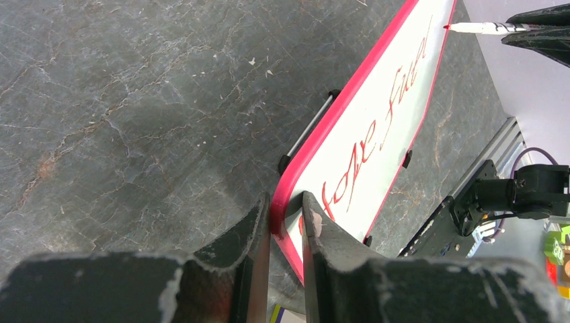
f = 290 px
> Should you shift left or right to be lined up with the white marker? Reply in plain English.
Right, that's it.
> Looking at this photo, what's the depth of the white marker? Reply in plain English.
Roughly 10.1 in.
